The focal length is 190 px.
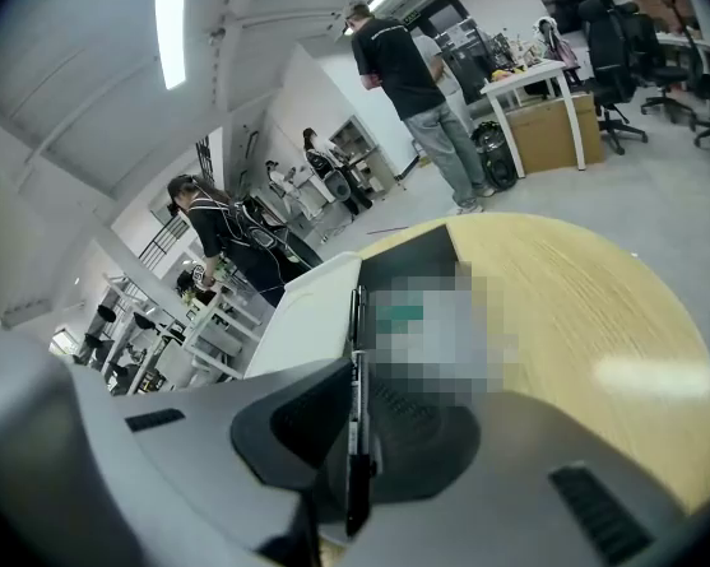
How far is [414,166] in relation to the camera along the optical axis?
2950 millimetres

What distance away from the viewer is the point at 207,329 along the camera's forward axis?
7.425 ft

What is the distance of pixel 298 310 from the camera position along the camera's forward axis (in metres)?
0.229

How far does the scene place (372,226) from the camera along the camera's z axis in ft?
7.833

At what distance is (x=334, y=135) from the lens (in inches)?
107.15

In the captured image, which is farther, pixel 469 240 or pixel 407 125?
pixel 407 125

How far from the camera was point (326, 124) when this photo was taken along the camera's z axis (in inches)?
104.51

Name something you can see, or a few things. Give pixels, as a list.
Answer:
- black pen (356, 454)

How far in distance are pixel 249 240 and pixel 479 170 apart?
1726 mm

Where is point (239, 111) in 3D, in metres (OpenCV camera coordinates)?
(-1.982, -2.815, 2.156)

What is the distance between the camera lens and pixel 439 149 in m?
0.979

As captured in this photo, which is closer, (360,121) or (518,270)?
(518,270)

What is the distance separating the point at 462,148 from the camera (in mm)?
1030

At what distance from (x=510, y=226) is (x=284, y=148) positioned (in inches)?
197.82

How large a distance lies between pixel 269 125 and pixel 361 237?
3.688 m

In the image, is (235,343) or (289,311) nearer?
(289,311)

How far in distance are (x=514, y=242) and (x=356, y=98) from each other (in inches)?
135.37

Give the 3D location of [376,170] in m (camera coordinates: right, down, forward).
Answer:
(0.341, -1.796, 2.695)
